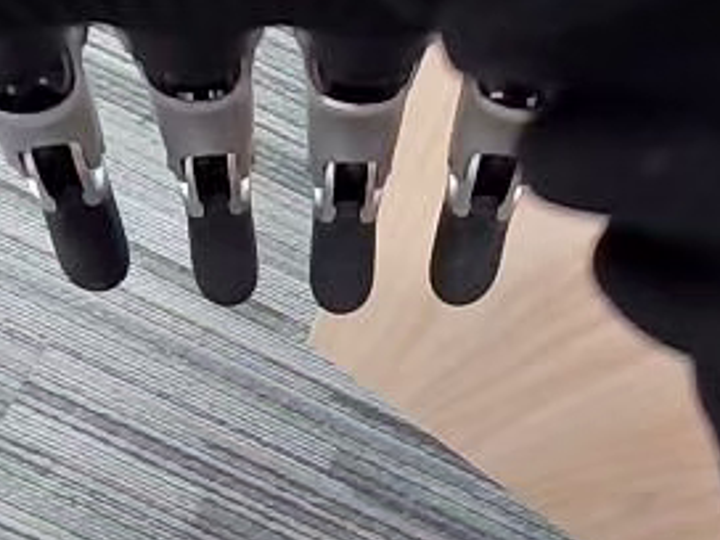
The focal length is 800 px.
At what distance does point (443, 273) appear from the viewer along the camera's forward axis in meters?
0.159

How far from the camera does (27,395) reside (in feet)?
1.817

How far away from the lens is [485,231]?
147 mm

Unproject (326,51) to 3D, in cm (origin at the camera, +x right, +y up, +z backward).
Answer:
(-0.5, 2.8, -11.6)

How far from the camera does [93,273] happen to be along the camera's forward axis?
16.3cm

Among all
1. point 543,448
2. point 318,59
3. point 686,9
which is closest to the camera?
point 686,9

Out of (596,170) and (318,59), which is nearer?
(596,170)

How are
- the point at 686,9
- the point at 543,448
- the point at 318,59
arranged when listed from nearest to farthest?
the point at 686,9, the point at 318,59, the point at 543,448

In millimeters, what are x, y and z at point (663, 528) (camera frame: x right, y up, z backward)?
(174, -147, -451)

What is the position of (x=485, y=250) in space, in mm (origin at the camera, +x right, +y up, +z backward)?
(23, 3, -152)

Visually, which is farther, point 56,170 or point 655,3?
point 56,170

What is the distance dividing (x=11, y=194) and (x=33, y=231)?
0.113ft

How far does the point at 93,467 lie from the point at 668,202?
55.0 cm

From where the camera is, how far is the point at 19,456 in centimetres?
53.4

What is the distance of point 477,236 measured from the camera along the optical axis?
14.8 cm

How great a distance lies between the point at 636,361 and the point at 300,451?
290 millimetres

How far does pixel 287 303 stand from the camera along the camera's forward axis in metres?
0.625

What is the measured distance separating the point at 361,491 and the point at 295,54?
372 mm

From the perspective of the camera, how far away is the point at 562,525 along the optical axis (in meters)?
0.531

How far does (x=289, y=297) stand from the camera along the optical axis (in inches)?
24.71

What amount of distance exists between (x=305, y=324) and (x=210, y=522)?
16.9 centimetres

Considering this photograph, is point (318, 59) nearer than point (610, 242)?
No

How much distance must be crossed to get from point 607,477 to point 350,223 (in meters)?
0.338
